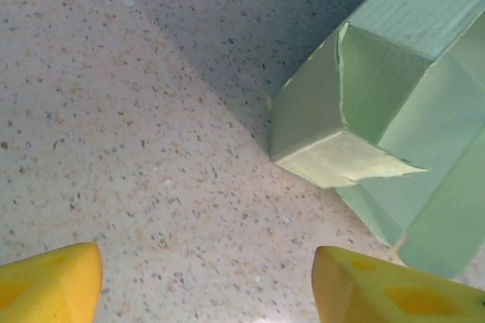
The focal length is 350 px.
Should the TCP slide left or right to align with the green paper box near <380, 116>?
Right.
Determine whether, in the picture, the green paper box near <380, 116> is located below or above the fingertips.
The green paper box near <380, 116> appears above the fingertips in the picture.
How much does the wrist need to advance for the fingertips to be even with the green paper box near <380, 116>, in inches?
Close to 3.1 in.
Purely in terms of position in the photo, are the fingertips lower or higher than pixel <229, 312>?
The fingertips are higher in the photo.
